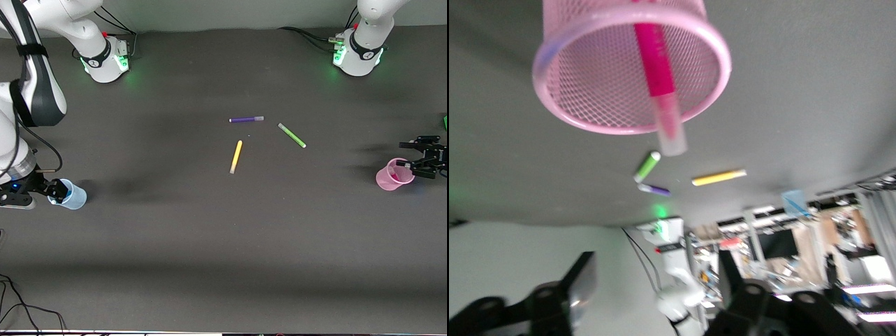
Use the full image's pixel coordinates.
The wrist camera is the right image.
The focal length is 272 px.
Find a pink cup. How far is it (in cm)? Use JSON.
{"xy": [589, 84], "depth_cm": 15.4}
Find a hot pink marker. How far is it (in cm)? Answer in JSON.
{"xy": [657, 84], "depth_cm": 13.2}
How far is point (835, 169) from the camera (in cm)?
83.0
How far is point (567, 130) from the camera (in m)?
0.34
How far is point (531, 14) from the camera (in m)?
0.18
